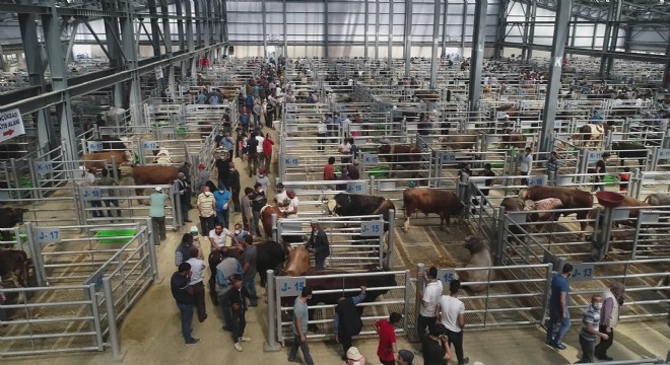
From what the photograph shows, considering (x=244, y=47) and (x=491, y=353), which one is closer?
(x=491, y=353)

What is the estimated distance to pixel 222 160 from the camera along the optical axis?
13.2 metres

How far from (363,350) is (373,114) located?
14497 millimetres

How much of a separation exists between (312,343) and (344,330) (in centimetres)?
107

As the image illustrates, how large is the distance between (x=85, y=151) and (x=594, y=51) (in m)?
34.9

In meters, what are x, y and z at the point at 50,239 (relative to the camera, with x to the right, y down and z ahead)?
(-5.19, 1.05, 9.23)

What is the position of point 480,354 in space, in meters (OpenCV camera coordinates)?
(2.24, 2.64, 7.78)

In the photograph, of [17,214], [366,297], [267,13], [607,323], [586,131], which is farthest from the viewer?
[267,13]

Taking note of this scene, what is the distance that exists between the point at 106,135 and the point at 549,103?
49.4ft

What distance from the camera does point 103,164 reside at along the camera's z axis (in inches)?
595

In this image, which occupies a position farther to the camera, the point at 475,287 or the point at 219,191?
the point at 219,191

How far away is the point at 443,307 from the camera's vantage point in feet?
23.2

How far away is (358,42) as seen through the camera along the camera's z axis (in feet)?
185

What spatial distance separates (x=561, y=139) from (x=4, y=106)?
1607cm

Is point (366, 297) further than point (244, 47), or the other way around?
point (244, 47)

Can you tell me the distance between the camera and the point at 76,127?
75.3 feet

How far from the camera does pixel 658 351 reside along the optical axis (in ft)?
25.6

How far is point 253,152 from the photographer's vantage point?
16234 mm

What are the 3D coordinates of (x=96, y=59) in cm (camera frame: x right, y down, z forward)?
(-2186, -1133, 4653)

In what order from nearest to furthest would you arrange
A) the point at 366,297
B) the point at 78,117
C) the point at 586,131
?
the point at 366,297, the point at 586,131, the point at 78,117

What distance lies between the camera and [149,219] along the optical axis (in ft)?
31.3

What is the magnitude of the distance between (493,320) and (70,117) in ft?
46.2

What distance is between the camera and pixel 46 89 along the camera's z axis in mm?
15344
